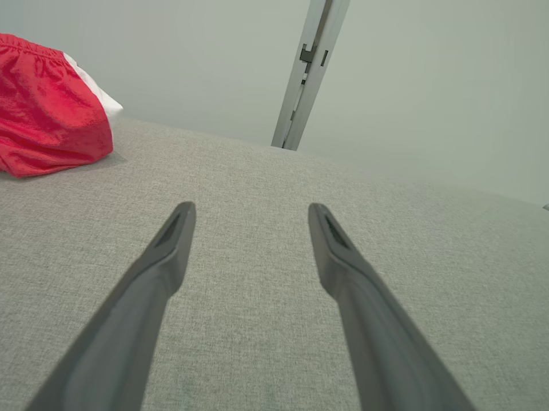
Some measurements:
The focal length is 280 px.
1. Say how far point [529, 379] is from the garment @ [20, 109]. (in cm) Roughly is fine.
Straight line: 49 centimeters.
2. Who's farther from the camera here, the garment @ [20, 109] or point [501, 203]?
Point [501, 203] is the more distant one.
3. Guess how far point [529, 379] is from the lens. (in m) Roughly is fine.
Point [529, 379] sits about 0.23 meters away.
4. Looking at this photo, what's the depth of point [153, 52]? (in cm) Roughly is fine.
Close to 60 centimeters.
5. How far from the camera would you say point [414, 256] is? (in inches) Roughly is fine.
Maybe 12 inches.
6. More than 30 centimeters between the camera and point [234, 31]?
yes
